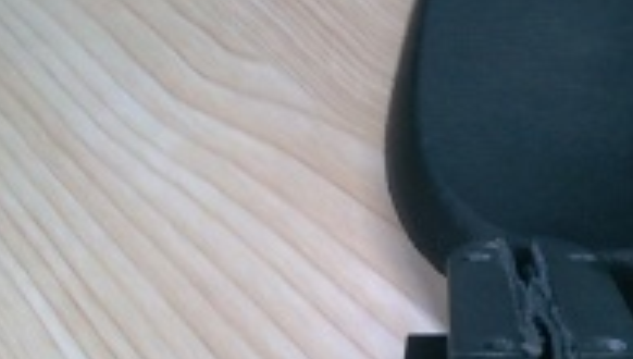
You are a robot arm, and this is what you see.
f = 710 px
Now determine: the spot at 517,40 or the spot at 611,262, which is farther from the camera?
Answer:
The spot at 517,40 sits farther back.
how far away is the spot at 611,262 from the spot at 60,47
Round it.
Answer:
My estimate is 18 centimeters.
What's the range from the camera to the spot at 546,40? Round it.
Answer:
Estimated at 13 centimeters.
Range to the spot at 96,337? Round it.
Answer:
About 16 centimeters.
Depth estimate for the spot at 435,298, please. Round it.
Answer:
About 13 centimeters from the camera.
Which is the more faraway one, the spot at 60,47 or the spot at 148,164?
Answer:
I'd go with the spot at 60,47.
